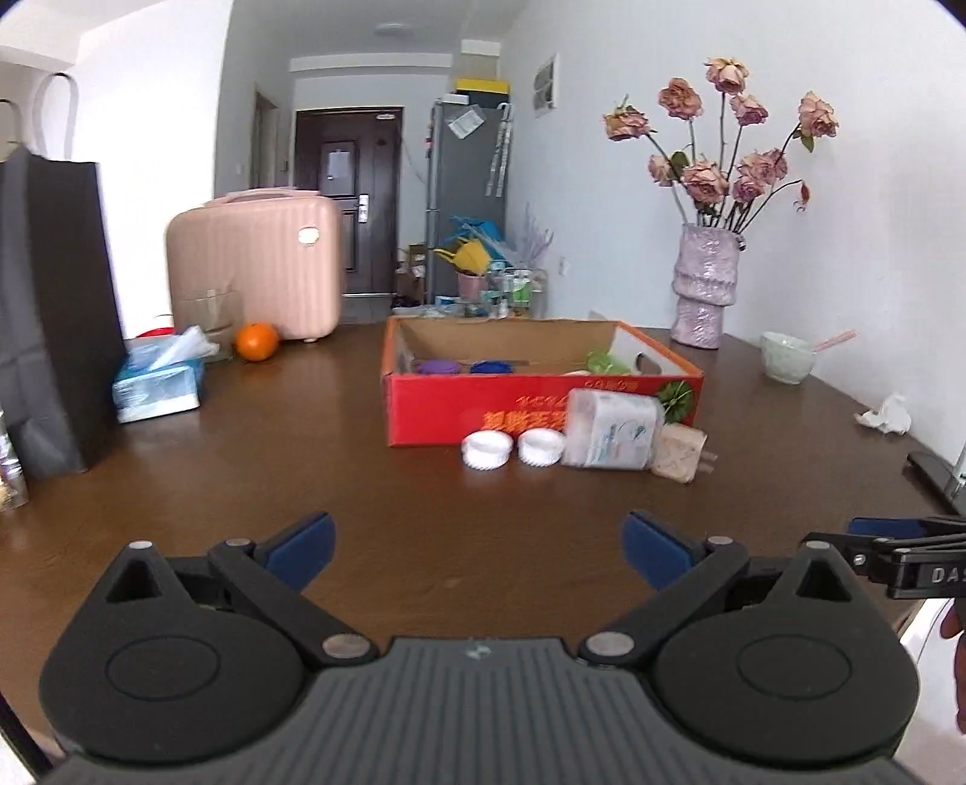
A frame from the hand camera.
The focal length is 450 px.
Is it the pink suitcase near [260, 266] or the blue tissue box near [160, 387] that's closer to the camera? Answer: The blue tissue box
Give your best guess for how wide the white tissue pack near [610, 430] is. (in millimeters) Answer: 84 mm
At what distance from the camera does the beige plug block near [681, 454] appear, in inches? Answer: 14.5 in
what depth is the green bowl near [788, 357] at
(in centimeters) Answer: 63.3 cm
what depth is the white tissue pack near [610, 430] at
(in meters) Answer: 0.370 m
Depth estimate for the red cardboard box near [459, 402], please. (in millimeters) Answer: 400 mm
